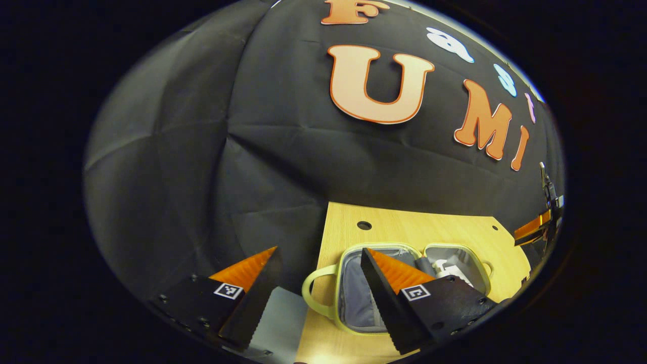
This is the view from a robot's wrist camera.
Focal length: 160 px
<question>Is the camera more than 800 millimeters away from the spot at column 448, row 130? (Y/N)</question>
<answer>N</answer>
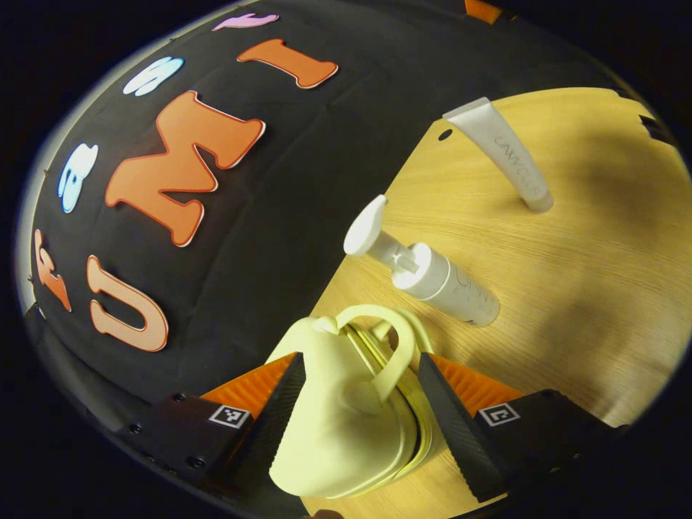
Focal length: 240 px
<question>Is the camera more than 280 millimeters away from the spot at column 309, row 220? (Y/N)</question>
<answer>Y</answer>
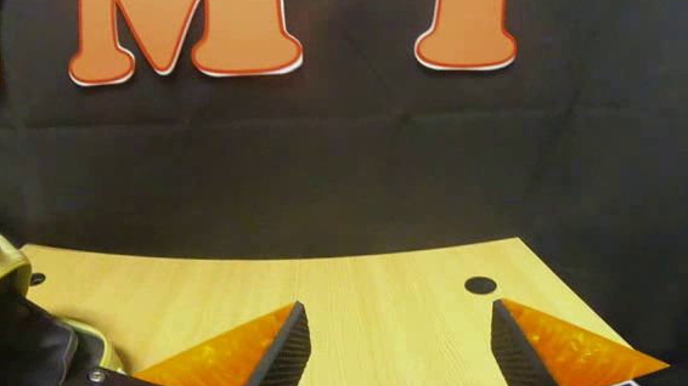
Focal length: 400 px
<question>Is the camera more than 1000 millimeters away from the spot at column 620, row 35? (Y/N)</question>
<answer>N</answer>
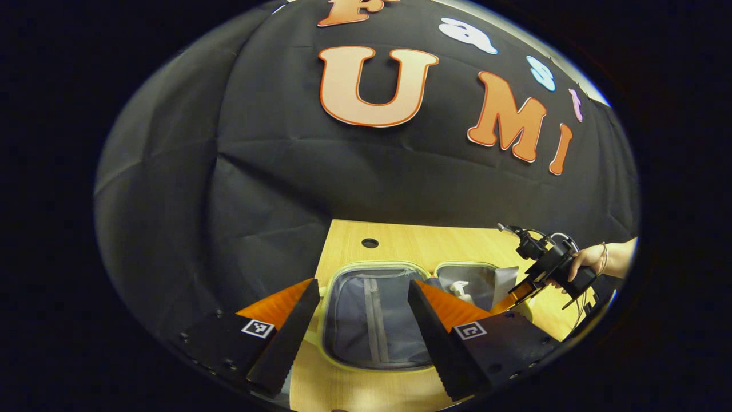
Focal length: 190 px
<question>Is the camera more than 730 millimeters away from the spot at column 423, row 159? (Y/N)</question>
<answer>N</answer>
